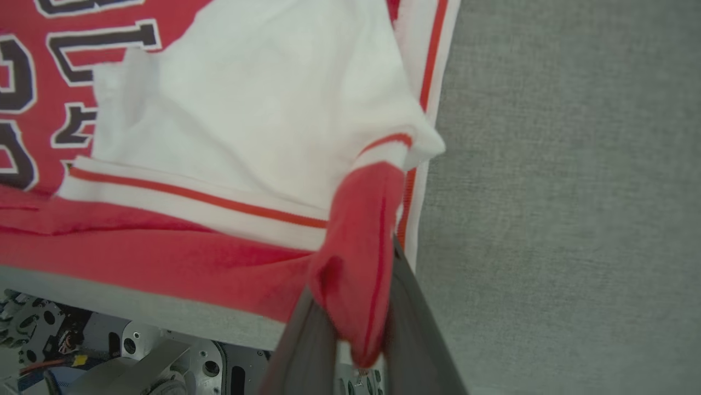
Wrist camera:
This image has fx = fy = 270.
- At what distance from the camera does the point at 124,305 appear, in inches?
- 6.4 inches
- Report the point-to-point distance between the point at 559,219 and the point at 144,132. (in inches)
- 7.6 inches
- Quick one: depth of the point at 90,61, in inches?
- 4.9 inches
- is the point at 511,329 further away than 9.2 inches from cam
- no
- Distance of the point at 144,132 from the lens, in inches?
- 4.8 inches
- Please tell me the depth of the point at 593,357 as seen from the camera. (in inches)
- 5.0 inches
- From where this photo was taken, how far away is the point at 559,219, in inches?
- 4.7 inches
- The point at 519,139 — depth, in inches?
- 4.5 inches
